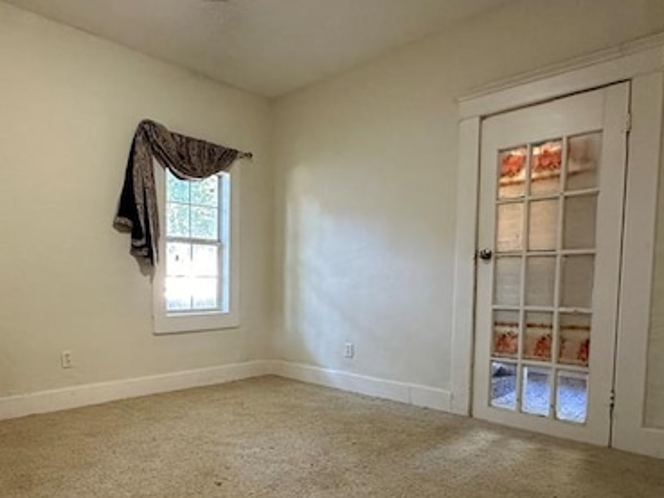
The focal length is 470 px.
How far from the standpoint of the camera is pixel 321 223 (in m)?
4.01

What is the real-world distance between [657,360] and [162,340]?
2967 millimetres

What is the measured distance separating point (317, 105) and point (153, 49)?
1358 millimetres

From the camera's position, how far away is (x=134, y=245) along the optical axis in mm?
3217

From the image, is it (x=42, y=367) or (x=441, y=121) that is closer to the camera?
(x=42, y=367)

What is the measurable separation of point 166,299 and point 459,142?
230 cm

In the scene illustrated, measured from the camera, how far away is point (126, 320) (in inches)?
125

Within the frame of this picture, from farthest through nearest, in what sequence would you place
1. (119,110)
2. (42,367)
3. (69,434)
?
1. (119,110)
2. (42,367)
3. (69,434)

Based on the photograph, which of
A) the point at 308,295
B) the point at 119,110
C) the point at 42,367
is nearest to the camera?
the point at 42,367

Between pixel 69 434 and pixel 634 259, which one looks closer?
pixel 69 434

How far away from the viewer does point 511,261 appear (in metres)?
3.09

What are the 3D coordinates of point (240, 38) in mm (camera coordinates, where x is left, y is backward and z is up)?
(665, -3338, 1395)

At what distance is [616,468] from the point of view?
2.35 meters

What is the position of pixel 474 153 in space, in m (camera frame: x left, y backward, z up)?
(-0.82, -3.27, 0.56)

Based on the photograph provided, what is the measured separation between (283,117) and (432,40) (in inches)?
54.5

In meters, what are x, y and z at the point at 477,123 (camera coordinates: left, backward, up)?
(-0.84, -3.27, 0.74)

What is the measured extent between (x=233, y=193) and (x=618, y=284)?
8.90ft

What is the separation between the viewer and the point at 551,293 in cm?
293

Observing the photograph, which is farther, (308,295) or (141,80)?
(308,295)

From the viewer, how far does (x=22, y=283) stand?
264cm

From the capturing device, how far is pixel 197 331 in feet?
12.0

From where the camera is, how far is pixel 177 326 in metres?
3.49

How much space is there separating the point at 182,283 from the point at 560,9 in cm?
291
